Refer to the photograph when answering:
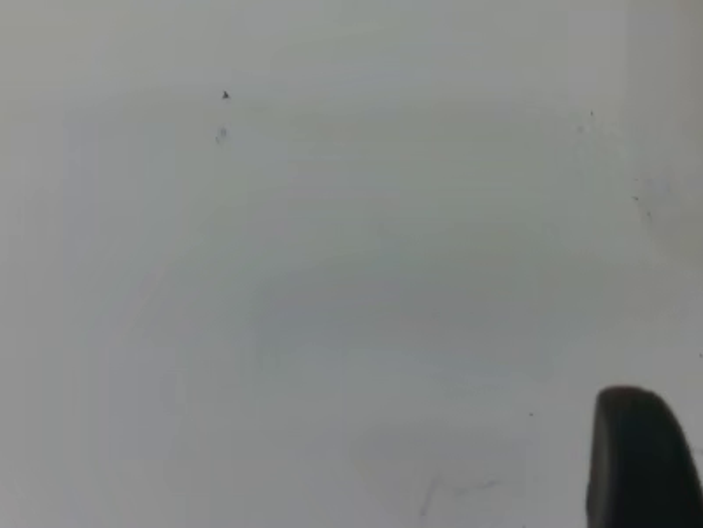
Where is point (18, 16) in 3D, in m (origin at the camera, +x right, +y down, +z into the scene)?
(-0.161, -0.121, 0.532)

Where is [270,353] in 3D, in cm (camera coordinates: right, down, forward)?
(-3.4, 3.8, 45.6)

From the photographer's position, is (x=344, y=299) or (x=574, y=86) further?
(x=574, y=86)

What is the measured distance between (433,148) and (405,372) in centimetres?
11.0

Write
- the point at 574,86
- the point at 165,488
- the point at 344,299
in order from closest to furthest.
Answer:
1. the point at 165,488
2. the point at 344,299
3. the point at 574,86

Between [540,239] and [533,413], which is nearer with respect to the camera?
[533,413]

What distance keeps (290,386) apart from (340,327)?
33mm

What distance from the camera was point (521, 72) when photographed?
509 millimetres

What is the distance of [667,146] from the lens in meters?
0.49

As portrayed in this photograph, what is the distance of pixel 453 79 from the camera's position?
509mm

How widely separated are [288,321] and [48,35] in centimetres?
19.2

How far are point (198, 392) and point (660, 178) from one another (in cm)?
22.6

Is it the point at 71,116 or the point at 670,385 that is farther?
the point at 71,116

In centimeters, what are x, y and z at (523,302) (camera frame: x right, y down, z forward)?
(7.4, 1.7, 46.0)

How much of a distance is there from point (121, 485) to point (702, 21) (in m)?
0.34

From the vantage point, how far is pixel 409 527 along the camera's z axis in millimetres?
424

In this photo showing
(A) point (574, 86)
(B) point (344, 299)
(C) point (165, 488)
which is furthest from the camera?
(A) point (574, 86)

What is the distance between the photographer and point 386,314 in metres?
0.46

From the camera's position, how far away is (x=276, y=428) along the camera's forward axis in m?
0.44

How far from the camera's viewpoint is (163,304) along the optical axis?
0.47m

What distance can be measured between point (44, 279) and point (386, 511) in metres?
0.18

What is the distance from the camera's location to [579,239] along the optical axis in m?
0.47

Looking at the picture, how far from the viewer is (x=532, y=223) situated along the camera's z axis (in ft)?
1.56
